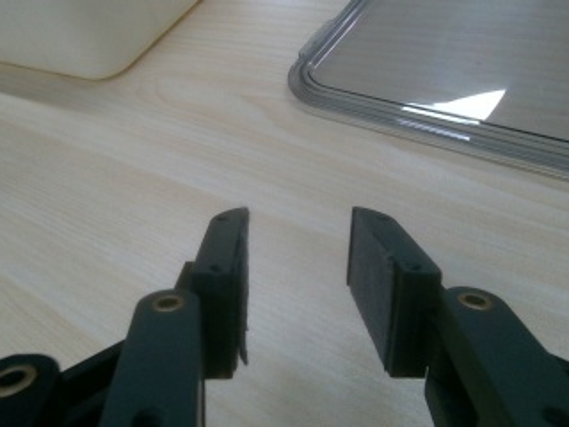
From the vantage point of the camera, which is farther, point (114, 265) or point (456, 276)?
point (114, 265)

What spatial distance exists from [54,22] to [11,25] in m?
0.049

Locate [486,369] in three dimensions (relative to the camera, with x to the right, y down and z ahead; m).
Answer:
(0.028, 0.022, 0.055)

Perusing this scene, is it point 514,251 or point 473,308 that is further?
point 514,251

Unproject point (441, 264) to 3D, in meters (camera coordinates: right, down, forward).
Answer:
(0.059, 0.019, 0.148)

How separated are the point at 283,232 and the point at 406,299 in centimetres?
9.6

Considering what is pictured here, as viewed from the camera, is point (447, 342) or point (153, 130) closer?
point (447, 342)

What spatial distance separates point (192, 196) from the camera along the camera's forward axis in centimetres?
18.8

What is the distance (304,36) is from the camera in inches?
9.87

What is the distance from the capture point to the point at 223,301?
7.3 cm

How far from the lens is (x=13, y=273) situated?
17.8 cm

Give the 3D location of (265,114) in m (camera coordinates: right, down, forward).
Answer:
(-0.011, -0.055, 0.214)

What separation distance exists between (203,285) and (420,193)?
4.80 inches

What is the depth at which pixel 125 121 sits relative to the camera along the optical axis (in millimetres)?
231

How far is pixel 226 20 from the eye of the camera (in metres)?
0.279

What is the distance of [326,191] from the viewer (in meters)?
0.177

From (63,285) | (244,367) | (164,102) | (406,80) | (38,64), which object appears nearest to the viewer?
(244,367)

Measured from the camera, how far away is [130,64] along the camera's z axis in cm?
26.7

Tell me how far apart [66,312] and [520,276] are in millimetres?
180

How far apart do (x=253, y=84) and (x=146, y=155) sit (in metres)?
0.076

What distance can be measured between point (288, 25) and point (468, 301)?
239 millimetres

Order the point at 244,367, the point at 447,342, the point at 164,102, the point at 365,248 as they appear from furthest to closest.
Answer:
1. the point at 164,102
2. the point at 244,367
3. the point at 365,248
4. the point at 447,342

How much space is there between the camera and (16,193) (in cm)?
21.1
